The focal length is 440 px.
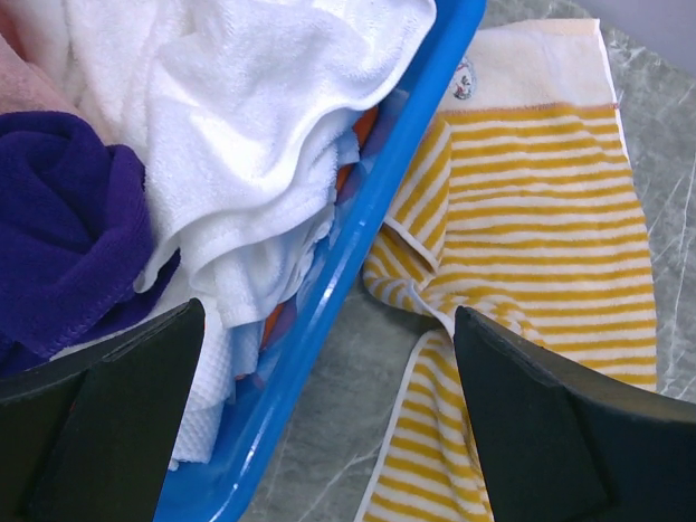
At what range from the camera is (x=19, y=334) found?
0.163 metres

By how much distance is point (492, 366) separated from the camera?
0.364 ft

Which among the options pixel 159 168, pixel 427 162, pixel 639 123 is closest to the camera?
pixel 159 168

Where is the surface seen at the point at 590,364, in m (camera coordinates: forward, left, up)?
(0.397, -0.221, -0.095)

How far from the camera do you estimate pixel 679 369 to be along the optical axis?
1.372 ft

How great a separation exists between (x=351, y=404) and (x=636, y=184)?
0.348 m

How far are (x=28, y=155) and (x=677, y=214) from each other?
0.528m

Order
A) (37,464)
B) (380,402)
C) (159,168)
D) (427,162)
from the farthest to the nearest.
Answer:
(380,402) → (427,162) → (159,168) → (37,464)

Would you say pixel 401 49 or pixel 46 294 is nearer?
pixel 46 294

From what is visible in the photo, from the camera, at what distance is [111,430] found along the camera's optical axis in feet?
0.301

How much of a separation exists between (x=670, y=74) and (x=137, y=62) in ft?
1.650

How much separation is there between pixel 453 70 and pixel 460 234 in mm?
156

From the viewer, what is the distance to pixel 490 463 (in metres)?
0.112

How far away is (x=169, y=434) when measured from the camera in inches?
4.79

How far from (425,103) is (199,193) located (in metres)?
0.143

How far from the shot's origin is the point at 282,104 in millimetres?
232

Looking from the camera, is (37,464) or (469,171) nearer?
(37,464)

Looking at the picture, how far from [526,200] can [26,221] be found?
14.71 inches

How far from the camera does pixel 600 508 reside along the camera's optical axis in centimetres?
6.8

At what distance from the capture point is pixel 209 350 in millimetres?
242

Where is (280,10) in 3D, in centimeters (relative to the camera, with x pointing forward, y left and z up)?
(20.8, 3.2, 12.0)

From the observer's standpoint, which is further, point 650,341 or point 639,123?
point 639,123

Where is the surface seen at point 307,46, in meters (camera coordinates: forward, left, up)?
(0.224, 0.021, 0.111)
